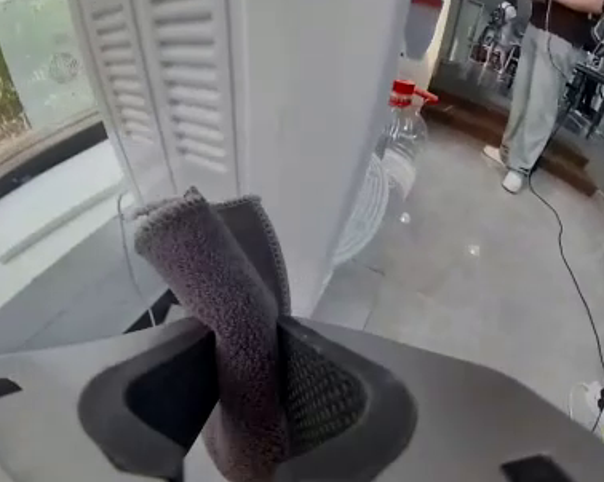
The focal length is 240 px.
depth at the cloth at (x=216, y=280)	8.8 centimetres
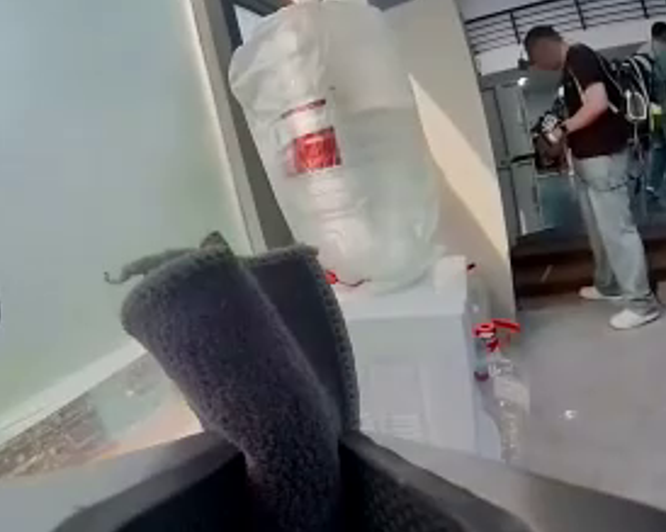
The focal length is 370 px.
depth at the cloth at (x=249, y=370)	8.4 centimetres
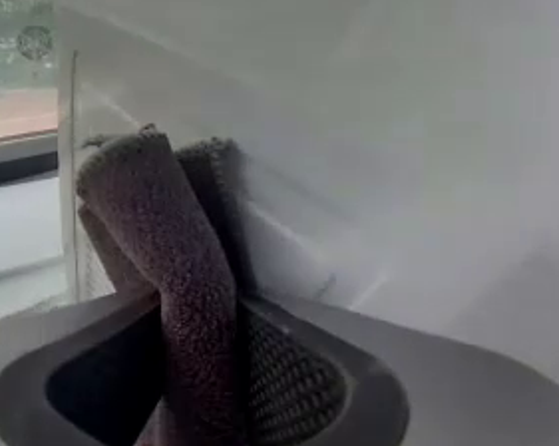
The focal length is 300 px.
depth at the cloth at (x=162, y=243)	8.6 centimetres
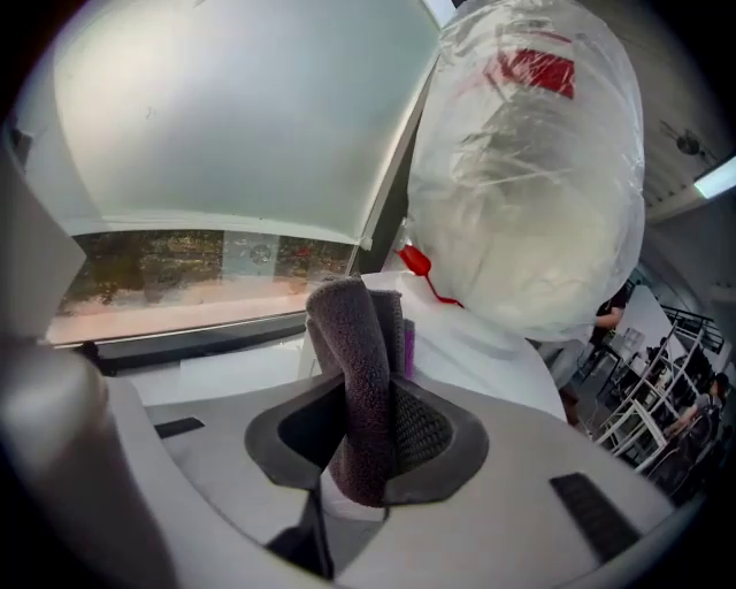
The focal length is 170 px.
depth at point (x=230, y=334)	48.7 centimetres
